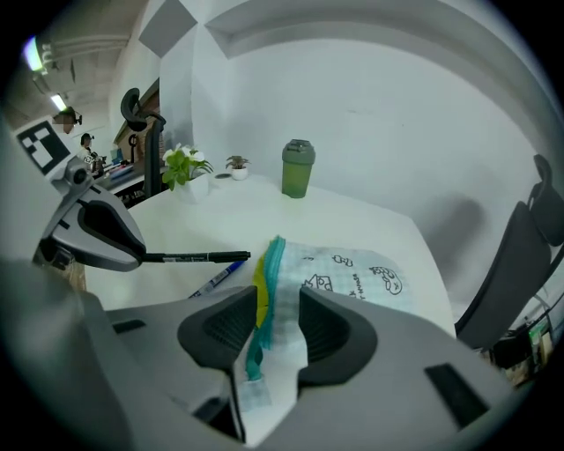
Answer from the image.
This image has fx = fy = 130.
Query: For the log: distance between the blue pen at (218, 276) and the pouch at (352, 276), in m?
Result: roughly 0.159 m
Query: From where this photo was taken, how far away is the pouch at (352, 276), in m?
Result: roughly 0.120 m
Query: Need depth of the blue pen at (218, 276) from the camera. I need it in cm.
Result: roughly 15.7 cm
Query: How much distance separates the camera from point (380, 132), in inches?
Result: roughly 13.3 in
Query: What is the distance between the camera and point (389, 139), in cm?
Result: roughly 33.3 cm
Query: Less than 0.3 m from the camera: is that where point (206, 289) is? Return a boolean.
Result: true
